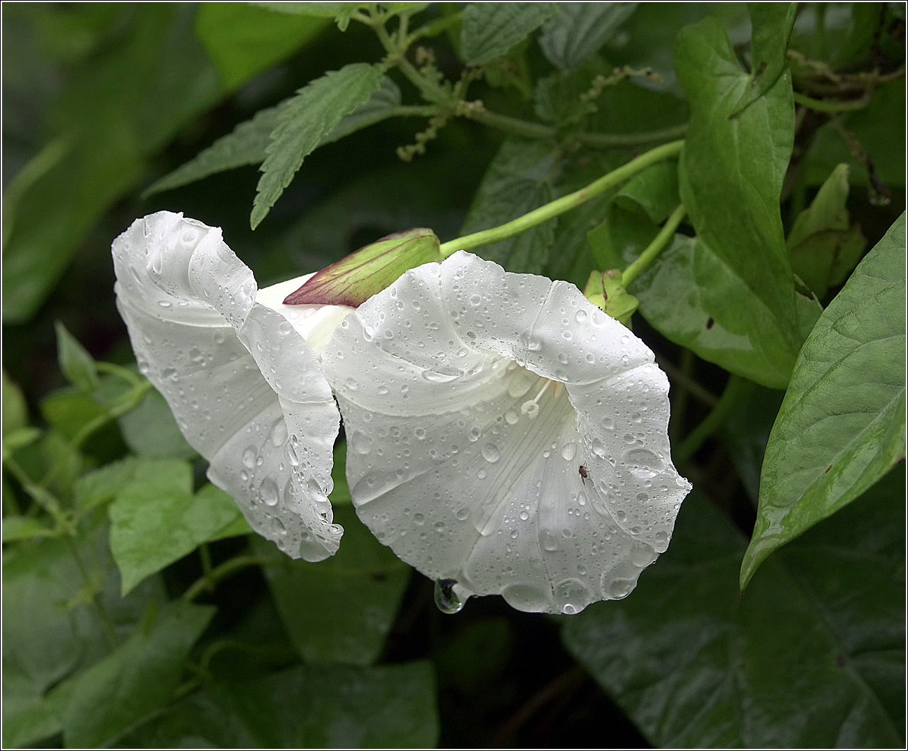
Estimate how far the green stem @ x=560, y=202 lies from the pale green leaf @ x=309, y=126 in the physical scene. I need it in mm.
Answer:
43
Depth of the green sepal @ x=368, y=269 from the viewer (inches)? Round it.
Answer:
8
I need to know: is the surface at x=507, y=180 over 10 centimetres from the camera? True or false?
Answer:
True
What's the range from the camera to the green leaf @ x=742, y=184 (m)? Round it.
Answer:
0.20
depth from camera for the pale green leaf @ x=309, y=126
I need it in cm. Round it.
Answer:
20
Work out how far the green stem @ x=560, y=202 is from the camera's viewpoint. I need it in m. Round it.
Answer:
0.21
